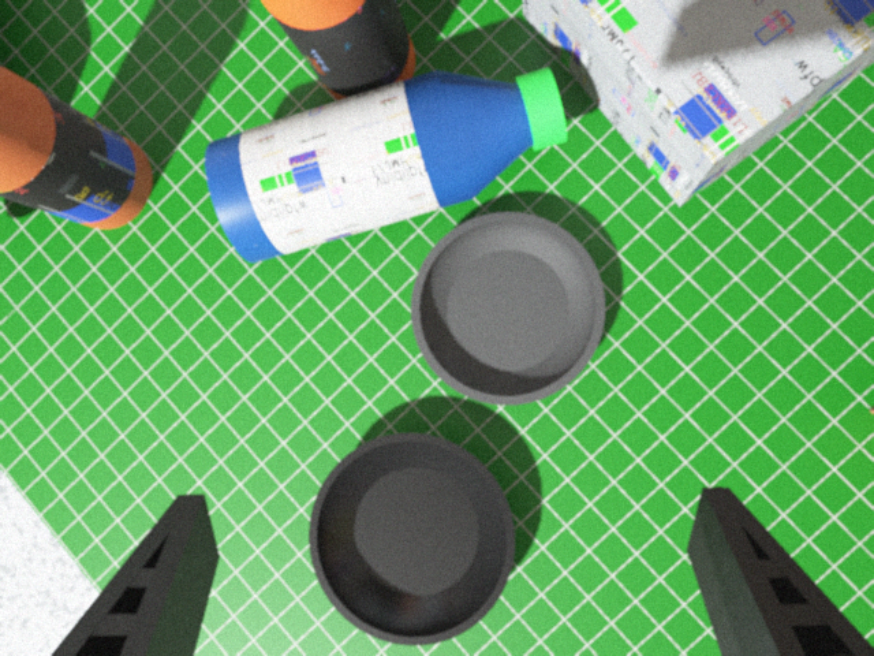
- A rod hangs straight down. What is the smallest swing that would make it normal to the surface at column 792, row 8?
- 0°.
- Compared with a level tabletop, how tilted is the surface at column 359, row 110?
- 30°.
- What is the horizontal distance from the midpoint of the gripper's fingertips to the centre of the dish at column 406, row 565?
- 2.3 inches.
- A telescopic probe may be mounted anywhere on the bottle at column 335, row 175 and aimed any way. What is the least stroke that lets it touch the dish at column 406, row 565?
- 3.4 inches.
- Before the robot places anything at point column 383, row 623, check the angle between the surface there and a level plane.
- 56°.
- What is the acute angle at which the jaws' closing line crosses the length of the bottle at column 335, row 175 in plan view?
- 14°.
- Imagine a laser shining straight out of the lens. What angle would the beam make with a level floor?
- 81°.
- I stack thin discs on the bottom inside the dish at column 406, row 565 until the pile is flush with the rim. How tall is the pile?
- 0.6 inches.
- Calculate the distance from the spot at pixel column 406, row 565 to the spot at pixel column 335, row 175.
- 6.6 inches.
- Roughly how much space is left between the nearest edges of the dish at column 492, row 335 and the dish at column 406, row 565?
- 0.8 inches.
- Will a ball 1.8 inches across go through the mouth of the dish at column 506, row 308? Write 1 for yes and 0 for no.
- 1
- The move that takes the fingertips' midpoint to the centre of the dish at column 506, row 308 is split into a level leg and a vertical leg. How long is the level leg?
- 2.1 inches.
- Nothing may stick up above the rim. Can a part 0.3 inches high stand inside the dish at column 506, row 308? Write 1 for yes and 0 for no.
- 1
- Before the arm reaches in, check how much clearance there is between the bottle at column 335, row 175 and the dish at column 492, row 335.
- 0.3 inches.
